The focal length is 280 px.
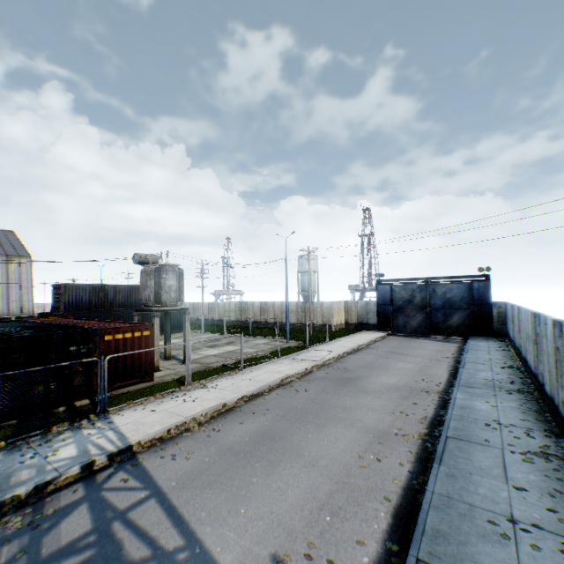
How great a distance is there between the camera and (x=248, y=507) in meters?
6.07

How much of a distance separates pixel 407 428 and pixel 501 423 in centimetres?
305

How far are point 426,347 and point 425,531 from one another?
68.5 feet

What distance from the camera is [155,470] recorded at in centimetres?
743

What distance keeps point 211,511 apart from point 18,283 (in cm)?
4908

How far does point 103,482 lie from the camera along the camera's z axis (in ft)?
22.9

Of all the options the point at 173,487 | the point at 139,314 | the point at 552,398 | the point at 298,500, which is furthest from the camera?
the point at 139,314

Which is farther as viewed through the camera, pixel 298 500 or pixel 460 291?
pixel 460 291

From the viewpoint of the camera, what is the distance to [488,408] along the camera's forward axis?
10523mm

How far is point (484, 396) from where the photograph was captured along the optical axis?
11789 mm

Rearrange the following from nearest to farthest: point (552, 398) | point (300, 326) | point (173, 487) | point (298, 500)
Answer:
point (298, 500) → point (173, 487) → point (552, 398) → point (300, 326)

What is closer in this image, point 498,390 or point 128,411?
point 128,411

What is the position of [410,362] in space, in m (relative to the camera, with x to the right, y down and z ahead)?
(8.46, 5.32, 18.61)

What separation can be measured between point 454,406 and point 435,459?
4.26m

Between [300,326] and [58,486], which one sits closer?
[58,486]

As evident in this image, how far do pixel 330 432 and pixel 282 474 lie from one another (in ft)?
8.84

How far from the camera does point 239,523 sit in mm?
5645

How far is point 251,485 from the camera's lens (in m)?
6.77

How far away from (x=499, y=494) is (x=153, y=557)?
697 cm

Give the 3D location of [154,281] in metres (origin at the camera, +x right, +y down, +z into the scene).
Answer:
(-8.21, -0.03, 18.19)

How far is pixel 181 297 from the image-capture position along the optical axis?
62.8 ft

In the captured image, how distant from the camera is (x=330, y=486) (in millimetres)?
6691

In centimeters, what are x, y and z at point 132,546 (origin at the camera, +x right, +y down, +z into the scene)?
(-272, 483, 514)
